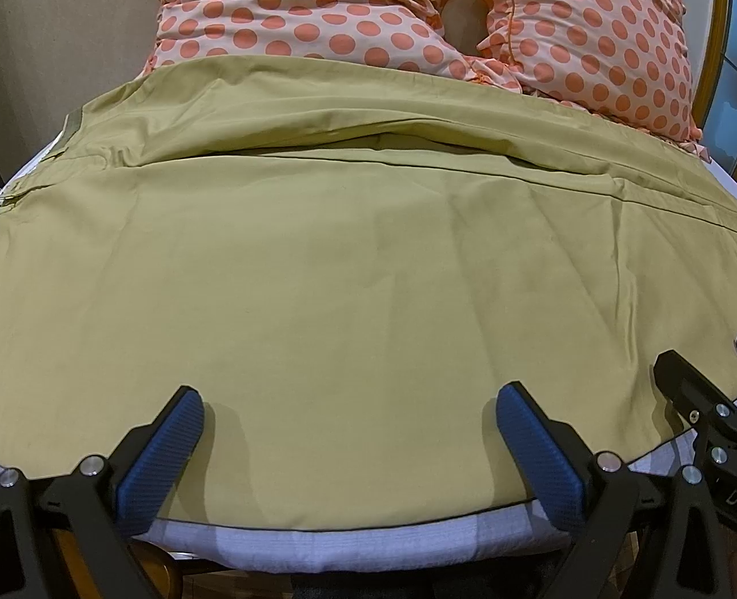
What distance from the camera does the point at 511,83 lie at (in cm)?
37.2

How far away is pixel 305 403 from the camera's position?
115mm

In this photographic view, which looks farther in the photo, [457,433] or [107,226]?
[107,226]

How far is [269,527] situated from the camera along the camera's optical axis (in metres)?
0.087

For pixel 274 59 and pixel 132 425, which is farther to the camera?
pixel 274 59

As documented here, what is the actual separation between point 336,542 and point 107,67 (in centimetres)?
78.7

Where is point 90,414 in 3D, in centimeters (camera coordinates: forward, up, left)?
(10.2, -4.6, 11.0)

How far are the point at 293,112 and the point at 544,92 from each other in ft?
1.141

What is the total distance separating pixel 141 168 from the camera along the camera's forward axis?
0.666 ft

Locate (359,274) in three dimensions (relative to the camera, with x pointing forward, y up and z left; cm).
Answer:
(15.4, 1.1, 0.4)

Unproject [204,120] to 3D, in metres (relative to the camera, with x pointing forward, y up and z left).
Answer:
(0.221, 0.136, 0.122)

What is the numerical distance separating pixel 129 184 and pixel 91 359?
5.54 inches

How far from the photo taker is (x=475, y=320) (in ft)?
0.452

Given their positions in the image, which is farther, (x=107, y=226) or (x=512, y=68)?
(x=512, y=68)

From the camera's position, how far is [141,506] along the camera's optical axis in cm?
6.0

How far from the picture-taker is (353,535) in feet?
0.291

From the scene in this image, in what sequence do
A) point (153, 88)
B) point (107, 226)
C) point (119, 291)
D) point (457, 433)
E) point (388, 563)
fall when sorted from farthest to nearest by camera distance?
1. point (153, 88)
2. point (107, 226)
3. point (119, 291)
4. point (457, 433)
5. point (388, 563)

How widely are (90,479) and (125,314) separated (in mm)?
101

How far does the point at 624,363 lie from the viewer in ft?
0.399

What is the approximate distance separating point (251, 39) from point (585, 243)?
0.396 m

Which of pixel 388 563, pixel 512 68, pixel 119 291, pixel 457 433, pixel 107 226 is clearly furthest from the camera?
pixel 512 68

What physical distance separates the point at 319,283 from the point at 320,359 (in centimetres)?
3.8

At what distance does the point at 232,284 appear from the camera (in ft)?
0.492
